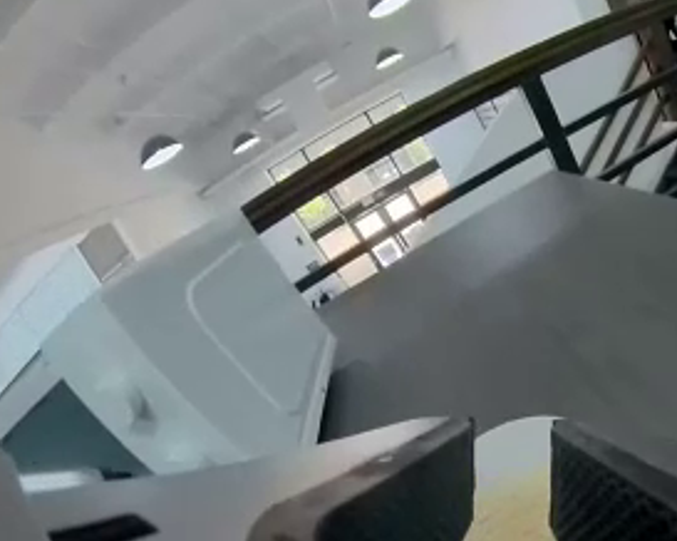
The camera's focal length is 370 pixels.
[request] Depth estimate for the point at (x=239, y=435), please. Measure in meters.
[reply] around 0.339 m
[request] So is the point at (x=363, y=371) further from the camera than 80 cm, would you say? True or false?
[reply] false
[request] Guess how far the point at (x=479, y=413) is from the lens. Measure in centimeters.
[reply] around 31.7 cm
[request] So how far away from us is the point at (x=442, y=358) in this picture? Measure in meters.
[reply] around 0.430 m
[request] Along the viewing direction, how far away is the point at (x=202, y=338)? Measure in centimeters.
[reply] around 37.2 cm
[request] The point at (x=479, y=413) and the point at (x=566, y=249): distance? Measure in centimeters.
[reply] around 26.4 cm
